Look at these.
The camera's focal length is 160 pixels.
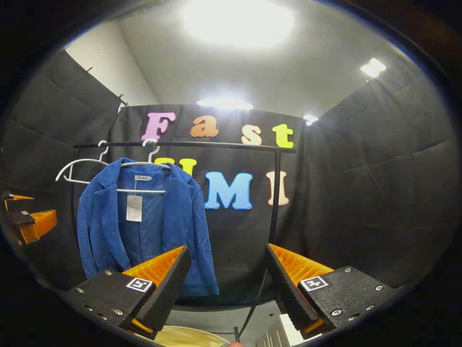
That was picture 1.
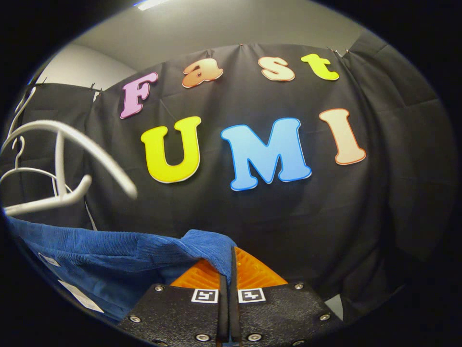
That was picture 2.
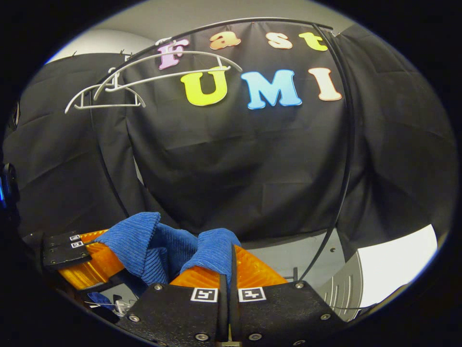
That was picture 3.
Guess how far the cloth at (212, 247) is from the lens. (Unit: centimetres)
12.1 cm
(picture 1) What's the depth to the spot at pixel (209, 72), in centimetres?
197.4 cm
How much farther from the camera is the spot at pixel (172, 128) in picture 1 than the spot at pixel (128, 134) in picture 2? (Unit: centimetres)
51.7 cm
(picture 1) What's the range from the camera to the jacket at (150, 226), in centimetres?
42.4 cm
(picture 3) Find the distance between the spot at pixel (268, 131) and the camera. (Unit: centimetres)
84.4 cm
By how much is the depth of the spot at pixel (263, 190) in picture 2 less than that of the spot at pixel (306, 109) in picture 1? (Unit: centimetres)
205.1 cm
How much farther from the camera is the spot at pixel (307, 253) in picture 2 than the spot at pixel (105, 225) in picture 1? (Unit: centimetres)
21.2 cm
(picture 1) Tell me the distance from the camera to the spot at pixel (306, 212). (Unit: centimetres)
99.9 cm
